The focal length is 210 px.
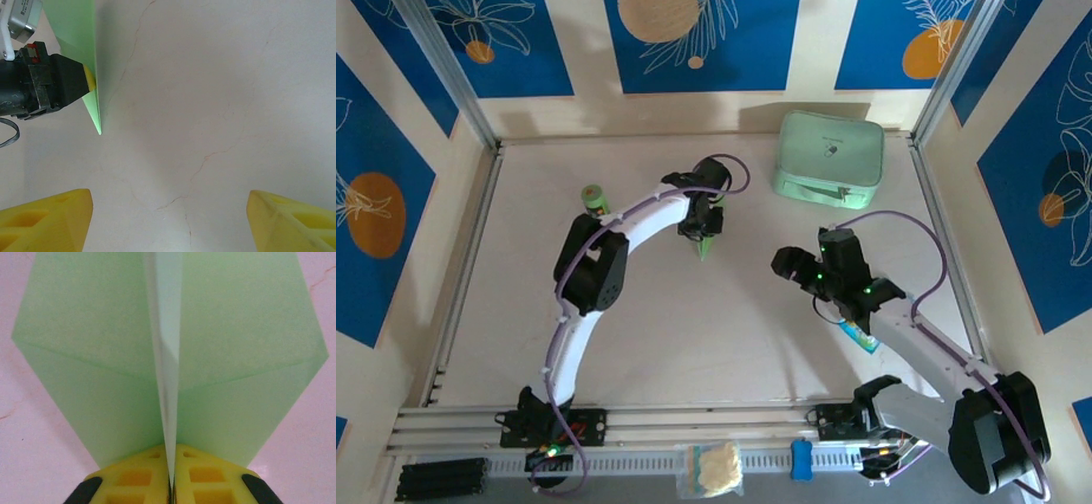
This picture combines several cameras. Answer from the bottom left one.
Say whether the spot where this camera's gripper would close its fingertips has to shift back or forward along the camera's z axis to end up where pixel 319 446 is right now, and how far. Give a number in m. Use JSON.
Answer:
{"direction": "forward", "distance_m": 0.022}

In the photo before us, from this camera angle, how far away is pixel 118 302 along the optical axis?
0.096 metres

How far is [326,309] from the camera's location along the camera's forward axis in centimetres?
10.4

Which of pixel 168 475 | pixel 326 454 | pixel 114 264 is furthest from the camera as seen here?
pixel 326 454

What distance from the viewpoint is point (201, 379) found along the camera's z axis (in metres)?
0.103

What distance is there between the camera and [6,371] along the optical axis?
0.318 ft

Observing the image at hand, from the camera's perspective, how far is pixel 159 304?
9.7cm

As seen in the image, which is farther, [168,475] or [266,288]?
[266,288]

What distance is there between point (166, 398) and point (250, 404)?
44 mm

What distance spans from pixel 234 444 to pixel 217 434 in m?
0.012

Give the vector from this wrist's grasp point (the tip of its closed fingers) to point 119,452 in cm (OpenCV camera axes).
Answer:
(-2.6, 0.3, 1.1)

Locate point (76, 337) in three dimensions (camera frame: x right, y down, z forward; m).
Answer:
(-0.043, -0.019, 0.097)

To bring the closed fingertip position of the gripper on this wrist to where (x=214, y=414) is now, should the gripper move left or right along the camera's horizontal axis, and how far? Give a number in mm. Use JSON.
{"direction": "right", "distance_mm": 22}

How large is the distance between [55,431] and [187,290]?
9.5 cm

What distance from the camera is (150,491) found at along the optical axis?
0.185 feet

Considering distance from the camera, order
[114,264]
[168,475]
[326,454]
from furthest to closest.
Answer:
[326,454] → [114,264] → [168,475]

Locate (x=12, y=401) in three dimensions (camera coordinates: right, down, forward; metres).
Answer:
(-0.076, 0.011, 0.099)

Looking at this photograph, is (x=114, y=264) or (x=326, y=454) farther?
(x=326, y=454)

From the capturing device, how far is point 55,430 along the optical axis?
0.103 metres

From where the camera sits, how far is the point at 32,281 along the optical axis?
92mm

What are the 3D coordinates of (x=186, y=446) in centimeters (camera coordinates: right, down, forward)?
(0.8, 2.9, 8.6)

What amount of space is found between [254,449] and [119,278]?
0.111m

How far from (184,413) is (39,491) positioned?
0.086 m

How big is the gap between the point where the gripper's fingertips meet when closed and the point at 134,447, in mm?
21

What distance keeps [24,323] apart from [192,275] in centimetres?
8.1

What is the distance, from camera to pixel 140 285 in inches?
3.77

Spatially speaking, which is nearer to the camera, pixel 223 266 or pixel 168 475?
pixel 168 475
